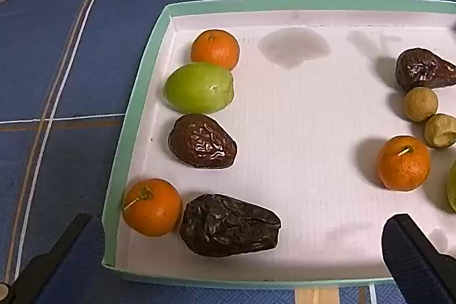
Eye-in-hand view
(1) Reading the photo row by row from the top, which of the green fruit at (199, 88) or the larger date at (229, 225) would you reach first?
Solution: the green fruit
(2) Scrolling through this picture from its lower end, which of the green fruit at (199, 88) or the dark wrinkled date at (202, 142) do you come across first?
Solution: the dark wrinkled date
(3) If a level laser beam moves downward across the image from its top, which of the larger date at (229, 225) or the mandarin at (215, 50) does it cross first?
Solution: the mandarin
